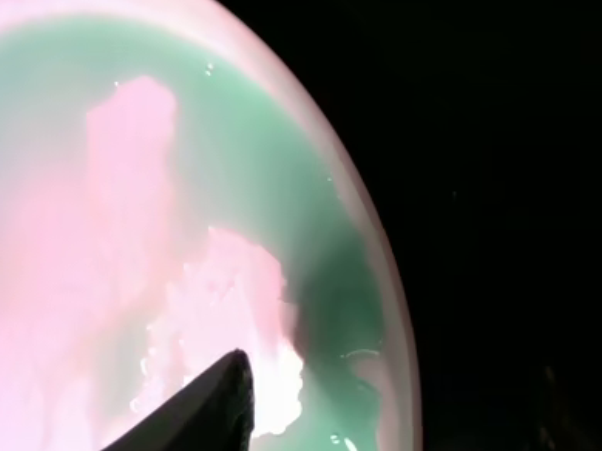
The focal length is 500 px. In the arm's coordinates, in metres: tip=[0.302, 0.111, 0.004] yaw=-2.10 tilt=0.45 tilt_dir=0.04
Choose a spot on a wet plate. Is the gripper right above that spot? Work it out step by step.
Wet plate: pixel (43, 210)
Going straight down, the gripper lands at: (386, 377)
Offset right in the picture ≈ -0.091 m
Offset up in the picture ≈ 0.033 m
Picture right, in the arm's axes = (cos(yaw), sin(yaw)) = (cos(-2.10), sin(-2.10)) = (-0.505, -0.863)
Picture up, in the arm's axes = (-sin(yaw), cos(yaw)) = (0.863, -0.505)
Move = offset right × picture right + offset up × picture up = -0.091 × (-0.505, -0.863) + 0.033 × (0.863, -0.505) = (0.074, 0.062) m
Goal = tip + move = (0.302, 0.111) + (0.074, 0.062) = (0.376, 0.173) m
Distance to move = √(0.074² + 0.062²) = 0.097 m
Lined up (within 0.02 m)? 0.097 ≥ 0.02, so no
